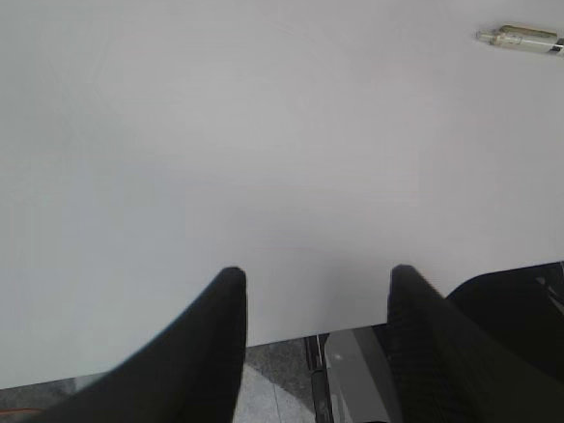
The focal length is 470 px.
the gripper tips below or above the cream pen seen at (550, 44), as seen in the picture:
below
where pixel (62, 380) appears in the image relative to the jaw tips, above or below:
below
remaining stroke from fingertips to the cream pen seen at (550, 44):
25.5 cm
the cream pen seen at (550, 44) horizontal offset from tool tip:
16.9 cm to the right
